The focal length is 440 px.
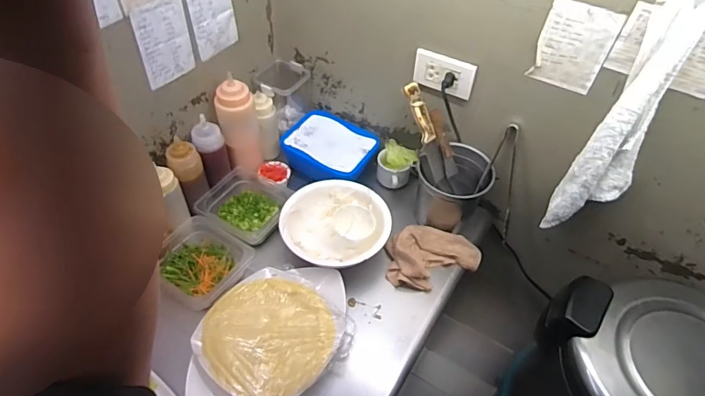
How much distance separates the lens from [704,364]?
2.309 feet

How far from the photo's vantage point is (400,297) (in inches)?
33.60

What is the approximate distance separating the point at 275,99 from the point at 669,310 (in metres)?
0.886

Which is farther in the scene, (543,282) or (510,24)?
(543,282)

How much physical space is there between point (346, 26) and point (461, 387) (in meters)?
1.144

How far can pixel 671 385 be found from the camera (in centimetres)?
68.0

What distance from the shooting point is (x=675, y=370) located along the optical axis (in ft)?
2.288

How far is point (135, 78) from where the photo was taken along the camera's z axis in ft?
2.461

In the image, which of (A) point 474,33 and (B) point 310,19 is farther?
(B) point 310,19

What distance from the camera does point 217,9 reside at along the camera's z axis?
33.08 inches

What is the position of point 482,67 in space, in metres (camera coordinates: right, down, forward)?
(0.239, -0.238, 0.821)

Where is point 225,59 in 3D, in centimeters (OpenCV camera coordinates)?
(-26.2, -28.5, 92.0)

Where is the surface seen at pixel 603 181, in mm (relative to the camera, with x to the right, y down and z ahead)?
(424, -26, 746)

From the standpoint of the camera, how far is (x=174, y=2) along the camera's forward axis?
2.488 feet

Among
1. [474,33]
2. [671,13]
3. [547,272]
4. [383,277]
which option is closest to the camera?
[671,13]

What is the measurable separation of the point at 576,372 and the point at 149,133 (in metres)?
0.869

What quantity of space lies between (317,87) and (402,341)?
622mm

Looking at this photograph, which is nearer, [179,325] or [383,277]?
[179,325]

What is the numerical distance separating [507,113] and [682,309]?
0.466m

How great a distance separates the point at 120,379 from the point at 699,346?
865 mm

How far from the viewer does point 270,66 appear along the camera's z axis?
1062 millimetres

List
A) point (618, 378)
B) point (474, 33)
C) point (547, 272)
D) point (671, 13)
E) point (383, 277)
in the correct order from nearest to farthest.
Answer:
point (671, 13) < point (618, 378) < point (474, 33) < point (383, 277) < point (547, 272)

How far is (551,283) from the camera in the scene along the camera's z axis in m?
1.008
